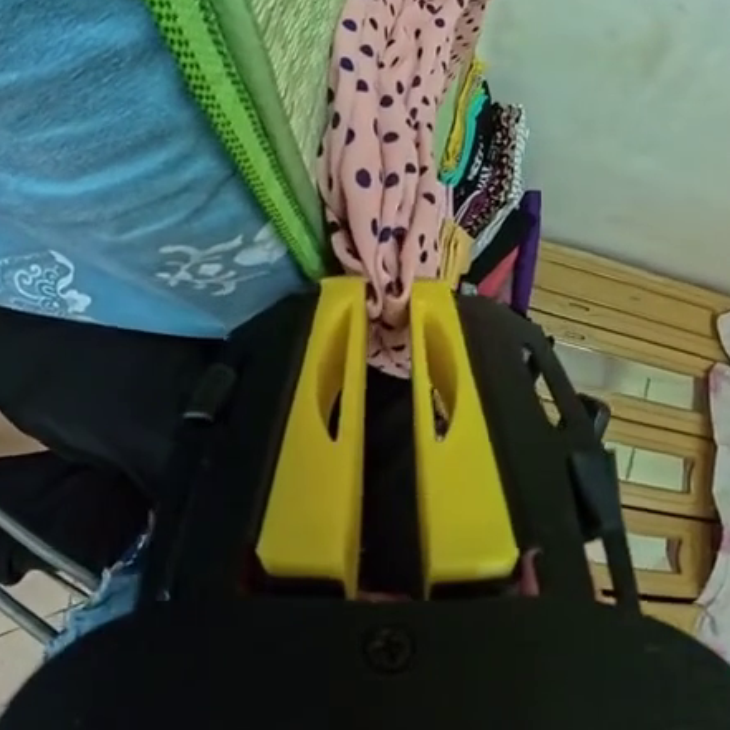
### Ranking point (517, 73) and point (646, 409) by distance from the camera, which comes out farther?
Point (646, 409), I'd say.

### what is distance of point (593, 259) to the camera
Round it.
It's 236 centimetres away.

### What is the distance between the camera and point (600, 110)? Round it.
Its depth is about 141 centimetres.

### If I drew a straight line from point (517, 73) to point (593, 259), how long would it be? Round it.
I get 131 centimetres.

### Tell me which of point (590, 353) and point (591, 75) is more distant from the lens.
Point (590, 353) sits farther back.

